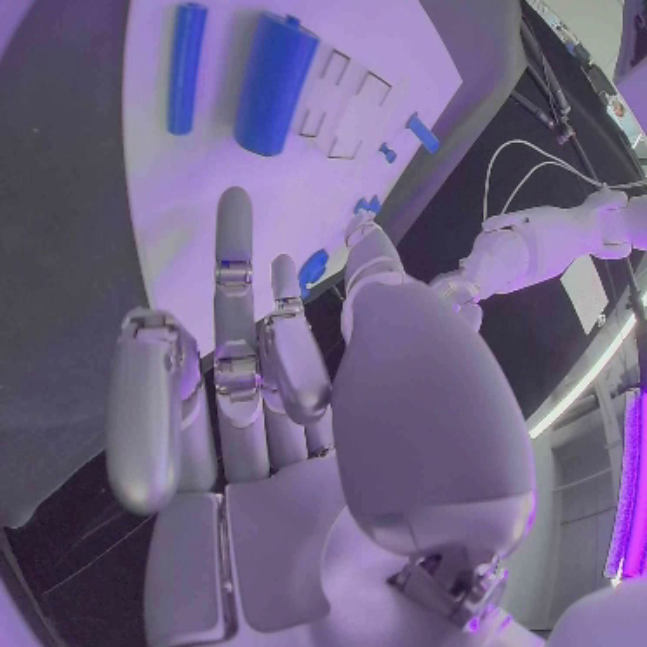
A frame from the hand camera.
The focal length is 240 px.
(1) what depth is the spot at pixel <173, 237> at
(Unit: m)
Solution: 0.146
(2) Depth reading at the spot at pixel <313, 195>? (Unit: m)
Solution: 0.237
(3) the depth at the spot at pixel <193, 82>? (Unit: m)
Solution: 0.078
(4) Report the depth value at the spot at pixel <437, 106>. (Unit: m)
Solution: 0.252
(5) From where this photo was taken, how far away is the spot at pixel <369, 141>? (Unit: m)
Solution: 0.220
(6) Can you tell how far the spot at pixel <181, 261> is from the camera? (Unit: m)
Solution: 0.169
